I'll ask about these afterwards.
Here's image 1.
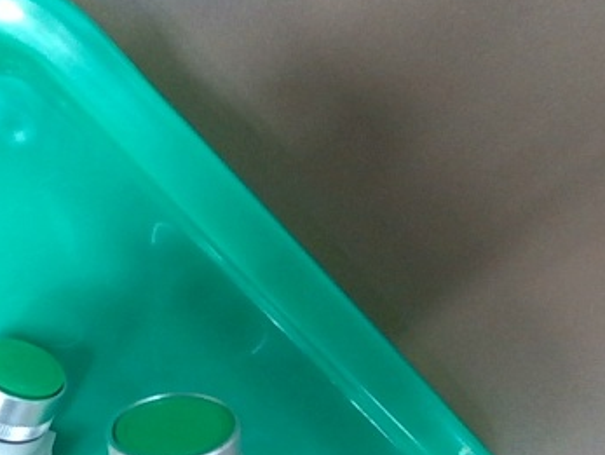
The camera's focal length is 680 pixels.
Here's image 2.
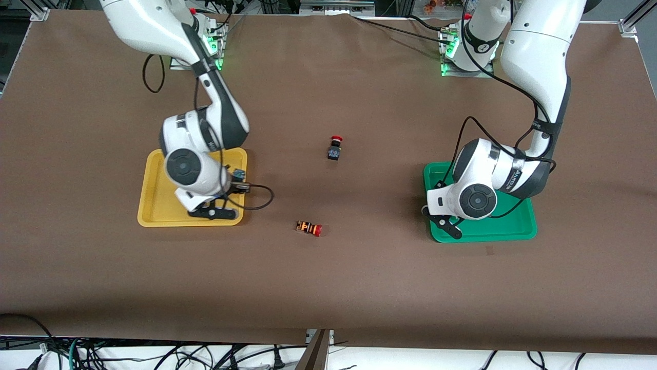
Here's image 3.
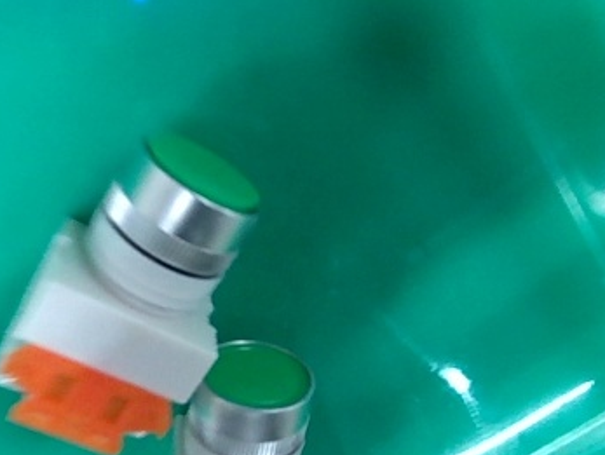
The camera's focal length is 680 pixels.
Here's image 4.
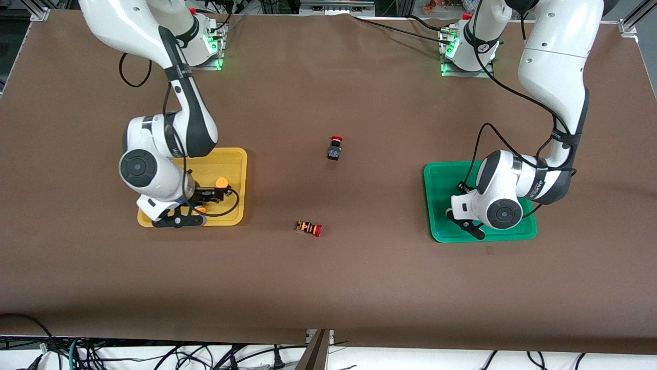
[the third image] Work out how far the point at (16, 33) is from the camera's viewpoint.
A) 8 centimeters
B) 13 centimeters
B
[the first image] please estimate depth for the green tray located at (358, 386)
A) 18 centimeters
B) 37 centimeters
A
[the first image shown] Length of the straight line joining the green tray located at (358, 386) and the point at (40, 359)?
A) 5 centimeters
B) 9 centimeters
B
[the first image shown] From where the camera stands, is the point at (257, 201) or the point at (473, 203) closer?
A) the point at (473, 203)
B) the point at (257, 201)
B
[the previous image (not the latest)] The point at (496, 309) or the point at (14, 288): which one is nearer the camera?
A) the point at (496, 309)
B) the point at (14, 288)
B
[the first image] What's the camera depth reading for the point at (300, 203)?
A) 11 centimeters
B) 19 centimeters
B
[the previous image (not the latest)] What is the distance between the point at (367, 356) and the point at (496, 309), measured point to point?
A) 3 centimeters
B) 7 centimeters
A
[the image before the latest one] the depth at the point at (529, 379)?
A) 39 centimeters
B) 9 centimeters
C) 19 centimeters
C
